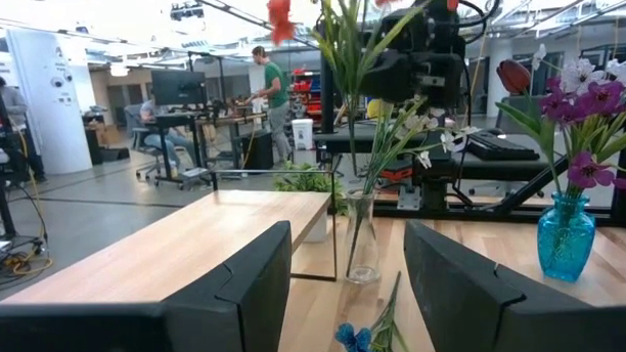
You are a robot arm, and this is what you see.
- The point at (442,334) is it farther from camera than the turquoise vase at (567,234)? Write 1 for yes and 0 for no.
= 0
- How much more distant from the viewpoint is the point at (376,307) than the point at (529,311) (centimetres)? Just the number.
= 39.5
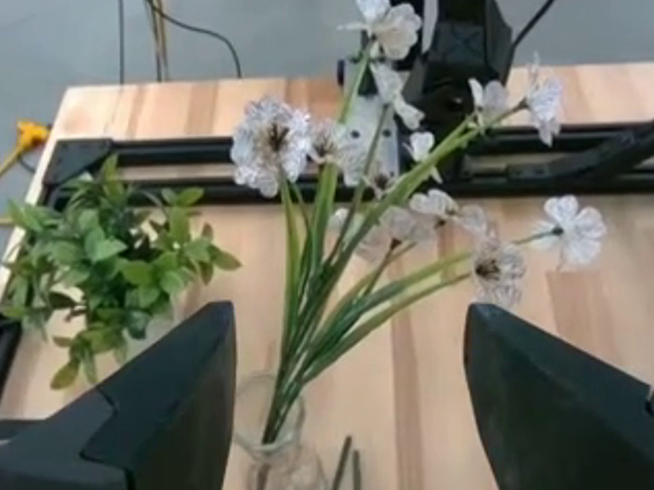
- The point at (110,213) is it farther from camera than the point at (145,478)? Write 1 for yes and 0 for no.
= 1
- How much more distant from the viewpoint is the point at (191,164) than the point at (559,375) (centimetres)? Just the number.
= 61.1
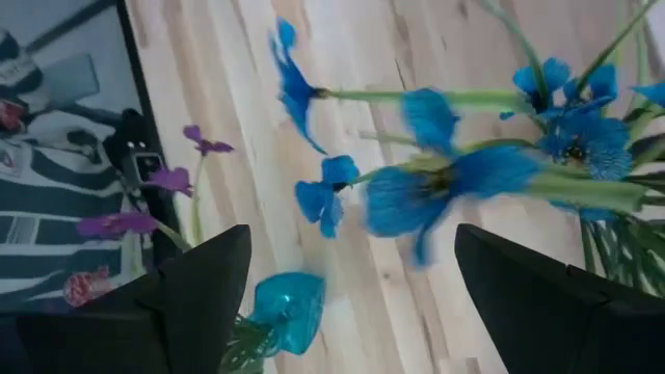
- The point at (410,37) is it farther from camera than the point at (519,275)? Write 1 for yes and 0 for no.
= 1
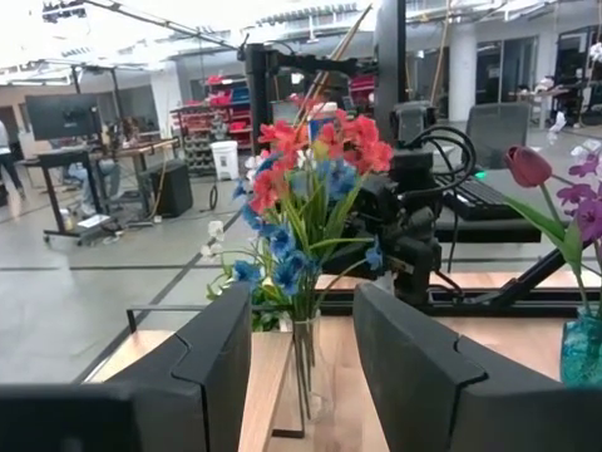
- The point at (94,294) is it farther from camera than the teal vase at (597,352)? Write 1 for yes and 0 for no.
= 1
